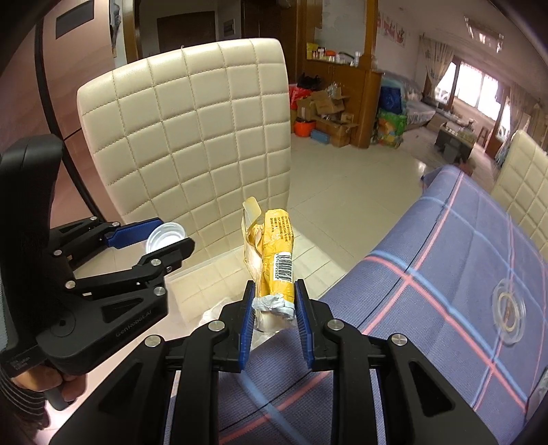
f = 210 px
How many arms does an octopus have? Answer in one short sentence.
An octopus has eight arms.
How much is the distance from the spot at (131, 328) to the yellow snack wrapper located at (276, 253) in cm?
9.2
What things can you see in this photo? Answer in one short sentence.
There is a black gripper holding a crumpled wrapper, a table with a checked cloth, cream padded chairs, and some boxes and bags in the background.
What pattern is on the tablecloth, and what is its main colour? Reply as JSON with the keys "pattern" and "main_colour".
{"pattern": "checked", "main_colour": "blue"}
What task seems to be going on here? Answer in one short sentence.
The gripper seems to be picking up or moving a crumpled wrapper beside the table.
